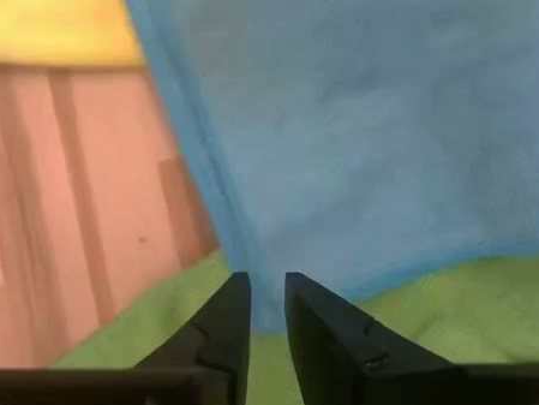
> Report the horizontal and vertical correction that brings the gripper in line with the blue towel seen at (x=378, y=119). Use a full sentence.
In the plane normal to the approach direction, the tool must move to align with the blue towel seen at (x=378, y=119) by 2.0 inches to the right and 1.5 inches up.
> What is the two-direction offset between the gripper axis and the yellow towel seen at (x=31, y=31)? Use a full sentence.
The alignment correction needed for the yellow towel seen at (x=31, y=31) in the gripper's own frame is 4.2 inches to the left and 2.9 inches up.
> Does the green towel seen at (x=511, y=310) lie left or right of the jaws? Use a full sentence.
To grasp the green towel seen at (x=511, y=310), the jaws have to slide right.
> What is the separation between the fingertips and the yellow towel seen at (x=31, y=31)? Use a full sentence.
Measured at the fingertips, my distance to the yellow towel seen at (x=31, y=31) is 6.8 inches.
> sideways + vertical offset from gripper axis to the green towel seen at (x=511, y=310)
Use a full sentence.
Aligning the claw with the green towel seen at (x=511, y=310) in the gripper's frame takes 4.0 inches to the right and 1.3 inches down.
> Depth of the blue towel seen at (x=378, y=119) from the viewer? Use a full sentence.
The distance between the camera and the blue towel seen at (x=378, y=119) comes out to 6.3 inches.
